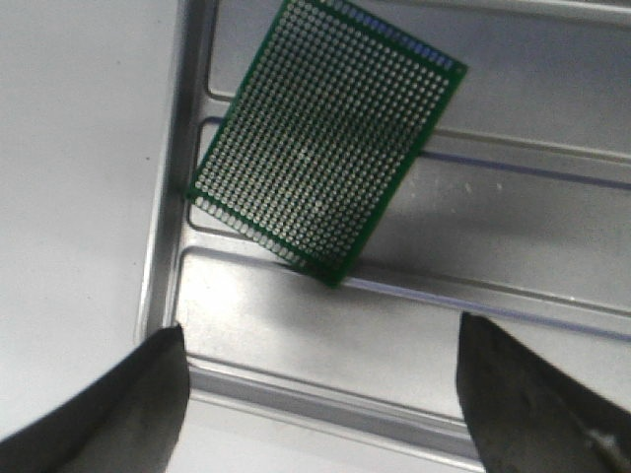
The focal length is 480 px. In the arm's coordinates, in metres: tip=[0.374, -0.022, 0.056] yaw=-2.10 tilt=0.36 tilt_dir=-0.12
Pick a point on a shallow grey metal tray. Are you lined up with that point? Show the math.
Shallow grey metal tray: at (505, 226)
Going straight down, the gripper lands at: (344, 316)
Offset right in the picture ≈ 0.051 m
Offset up in the picture ≈ 0.030 m
Picture right, in the arm's axes = (cos(yaw), sin(yaw)) = (cos(-2.10), sin(-2.10)) = (-0.505, -0.863)
Picture up, in the arm's axes = (-sin(yaw), cos(yaw)) = (0.863, -0.505)
Move = offset right * picture right + offset up * picture up = 0.051 * (-0.505, -0.863) + 0.030 * (0.863, -0.505) = (0.000, -0.059) m
Goal = tip + move = (0.374, -0.022) + (0.000, -0.059) = (0.374, -0.081) m
Length of the move = sqrt(0.000^2 + (-0.059)^2) = 0.059 m
Lined up (within 0.02 m)? 0.059 >= 0.02, so no
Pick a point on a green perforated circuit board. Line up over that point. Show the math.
Green perforated circuit board: at (340, 101)
Going straight down, the gripper lands at: (344, 316)
Offset right in the picture ≈ 0.001 m
Offset up in the picture ≈ 0.070 m
Picture right, in the arm's axes = (cos(yaw), sin(yaw)) = (cos(-2.10), sin(-2.10)) = (-0.505, -0.863)
Picture up, in the arm's axes = (-sin(yaw), cos(yaw)) = (0.863, -0.505)
Move = offset right * picture right + offset up * picture up = 0.001 * (-0.505, -0.863) + 0.070 * (0.863, -0.505) = (0.060, -0.036) m
Goal = tip + move = (0.374, -0.022) + (0.060, -0.036) = (0.434, -0.058) m
Length of the move = sqrt(0.060^2 + (-0.036)^2) = 0.070 m
Lined up before the move (within 0.02 m)? 0.070 >= 0.02, so no
